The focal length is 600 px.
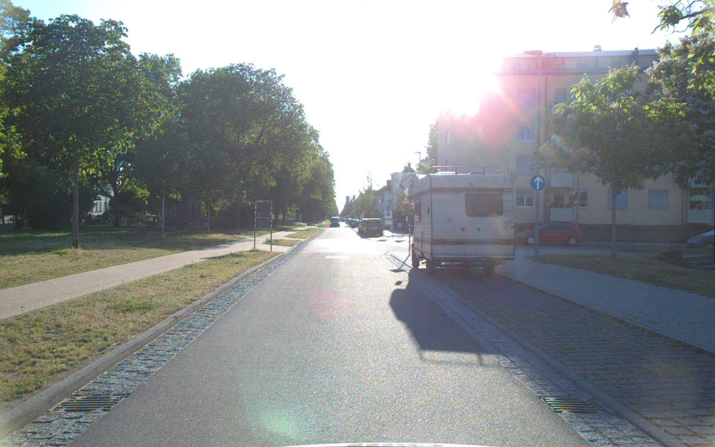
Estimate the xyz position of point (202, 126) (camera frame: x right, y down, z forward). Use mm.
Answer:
(-11665, -6420, 43583)

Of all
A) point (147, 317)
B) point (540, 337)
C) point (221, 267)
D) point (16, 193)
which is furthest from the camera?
point (16, 193)

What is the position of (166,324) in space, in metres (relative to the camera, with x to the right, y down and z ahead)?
(-2.76, 1.40, 8.43)

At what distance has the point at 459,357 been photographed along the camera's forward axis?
22.8 ft

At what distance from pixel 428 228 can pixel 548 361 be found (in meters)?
9.09

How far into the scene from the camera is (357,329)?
8331 mm

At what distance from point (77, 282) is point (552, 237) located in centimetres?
3243

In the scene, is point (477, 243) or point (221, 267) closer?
point (477, 243)

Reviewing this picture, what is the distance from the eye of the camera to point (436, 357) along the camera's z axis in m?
6.91

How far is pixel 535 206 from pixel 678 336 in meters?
45.8

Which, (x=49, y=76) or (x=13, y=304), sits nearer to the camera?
(x=13, y=304)

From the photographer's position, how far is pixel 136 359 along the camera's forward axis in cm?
682

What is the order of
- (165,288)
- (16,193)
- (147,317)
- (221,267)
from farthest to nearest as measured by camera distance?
1. (16,193)
2. (221,267)
3. (165,288)
4. (147,317)

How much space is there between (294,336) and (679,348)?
4.83 metres

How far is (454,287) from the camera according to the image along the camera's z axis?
545 inches

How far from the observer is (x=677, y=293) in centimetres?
1176

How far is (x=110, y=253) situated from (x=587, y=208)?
4223 centimetres

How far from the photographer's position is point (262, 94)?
45961 millimetres

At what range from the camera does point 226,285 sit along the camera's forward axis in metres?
13.2

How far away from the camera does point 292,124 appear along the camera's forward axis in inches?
1973

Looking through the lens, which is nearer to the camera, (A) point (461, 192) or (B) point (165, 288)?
(B) point (165, 288)

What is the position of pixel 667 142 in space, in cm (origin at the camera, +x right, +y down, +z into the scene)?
(854, -206, 1687)

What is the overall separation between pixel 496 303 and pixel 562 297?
5.19 ft
